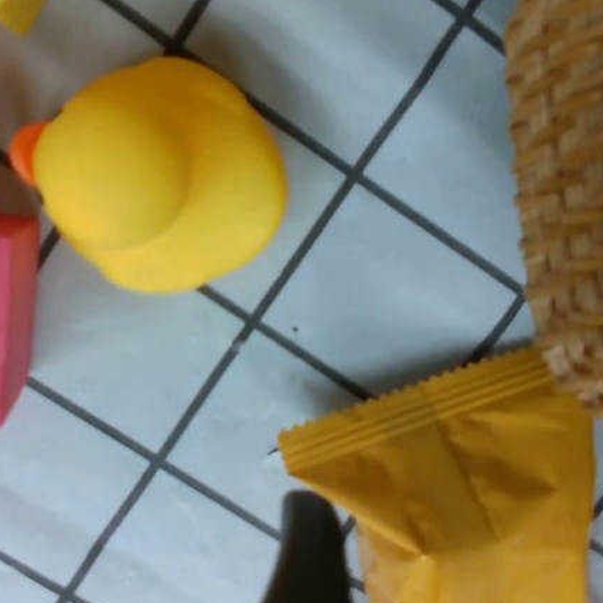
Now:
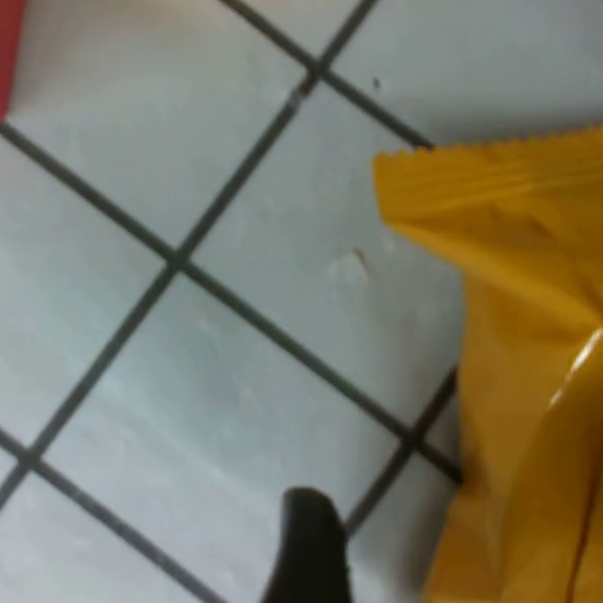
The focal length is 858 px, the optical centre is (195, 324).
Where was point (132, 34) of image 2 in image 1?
[116, 307]
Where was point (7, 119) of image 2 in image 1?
[31, 374]
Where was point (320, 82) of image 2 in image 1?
[254, 331]
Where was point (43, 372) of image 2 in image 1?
[70, 540]
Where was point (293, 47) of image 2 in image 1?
[234, 307]
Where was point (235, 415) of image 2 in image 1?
[201, 557]
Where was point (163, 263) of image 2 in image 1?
[148, 464]
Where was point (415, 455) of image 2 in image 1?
hidden
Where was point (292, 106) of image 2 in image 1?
[233, 350]
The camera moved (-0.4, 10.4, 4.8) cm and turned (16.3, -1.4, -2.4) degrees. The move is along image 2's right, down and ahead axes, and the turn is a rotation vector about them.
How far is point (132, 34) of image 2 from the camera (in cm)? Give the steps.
Match in image 1: (116, 307)
Lens distortion: small
Corrected for the turn = (116, 307) rotated by (-16.3, 1.4, 2.4) degrees = (130, 553)
Shift in y = 553 - 34 = 519 px
Pixels from centre = 553 - 324 = 229 px
Depth = (focal length * move down - pixels from centre * move ahead) / shift = (858 * 10.4 - 229 * 4.8) / 519 = (8923.2 - 1099.2) / 519 = 7824 / 519 = 15.1 cm
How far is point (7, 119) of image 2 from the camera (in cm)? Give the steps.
Match in image 1: (31, 374)
Lens distortion: small
Corrected for the turn = (31, 374) rotated by (-16.3, 1.4, 2.4) degrees = (36, 622)
Shift in y = 622 - 119 = 503 px
Pixels from centre = 622 - 324 = 298 px
Depth = (focal length * move down - pixels from centre * move ahead) / shift = (858 * 10.4 - 298 * 4.8) / 503 = (8923.2 - 1430.4) / 503 = 7492.8 / 503 = 14.9 cm
